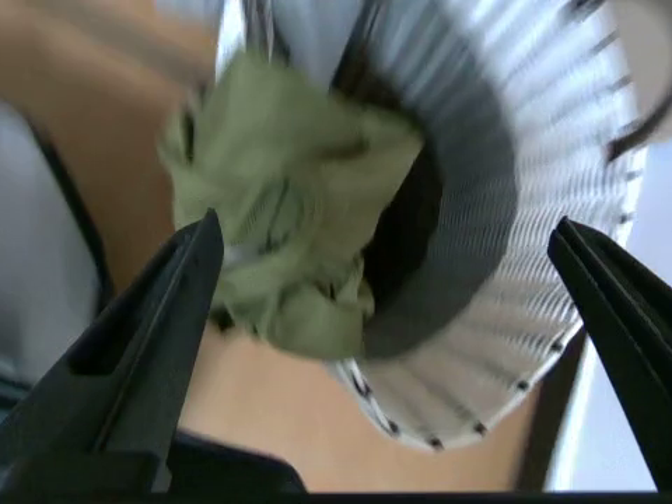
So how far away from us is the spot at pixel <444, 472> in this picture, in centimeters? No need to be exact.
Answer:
75
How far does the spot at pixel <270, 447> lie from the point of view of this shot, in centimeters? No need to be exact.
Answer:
68
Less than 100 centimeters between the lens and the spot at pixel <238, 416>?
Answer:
yep
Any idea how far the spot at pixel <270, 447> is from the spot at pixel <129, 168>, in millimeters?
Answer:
448
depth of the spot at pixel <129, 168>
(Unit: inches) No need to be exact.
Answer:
25
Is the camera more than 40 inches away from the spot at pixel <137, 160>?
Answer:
nope
